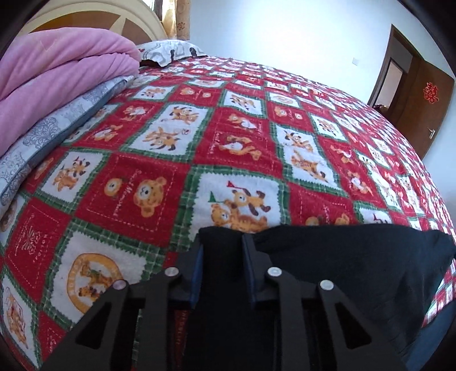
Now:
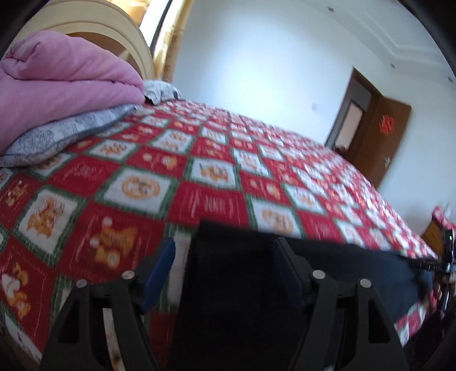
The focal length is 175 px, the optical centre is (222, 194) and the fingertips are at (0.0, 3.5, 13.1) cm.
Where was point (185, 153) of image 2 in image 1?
[192, 144]
